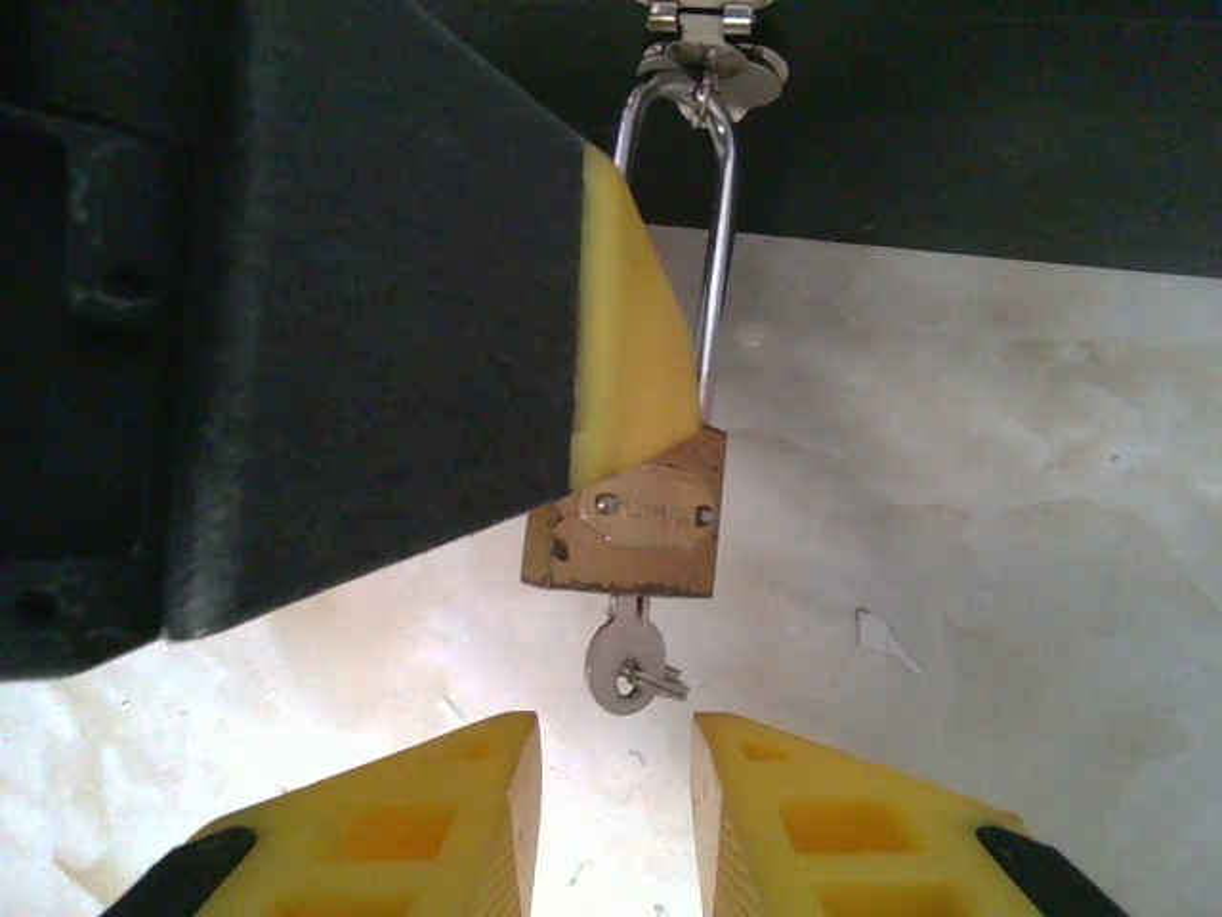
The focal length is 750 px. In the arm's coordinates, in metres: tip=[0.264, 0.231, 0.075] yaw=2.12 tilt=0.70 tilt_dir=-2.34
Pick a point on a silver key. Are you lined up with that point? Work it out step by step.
Silver key: at (631, 673)
Spot straight below the gripper: (678, 704)
Offset right in the picture ≈ -0.001 m
Offset up in the picture ≈ 0.009 m
Picture right, in the arm's axes = (cos(yaw), sin(yaw)) = (cos(2.12), sin(2.12)) = (-0.522, 0.853)
Picture up, in the arm's axes = (-sin(yaw), cos(yaw)) = (-0.853, -0.522)
Move = offset right · picture right + offset up · picture up = -0.001 · (-0.522, 0.853) + 0.009 · (-0.853, -0.522) = (-0.007, -0.006) m
New position = tip + move = (0.264, 0.231) + (-0.007, -0.006) = (0.257, 0.225) m
Distance to move = √((-0.007)² + (-0.006)²) = 0.009 m
Lined up (within 0.02 m)? 0.009 < 0.02, so yes
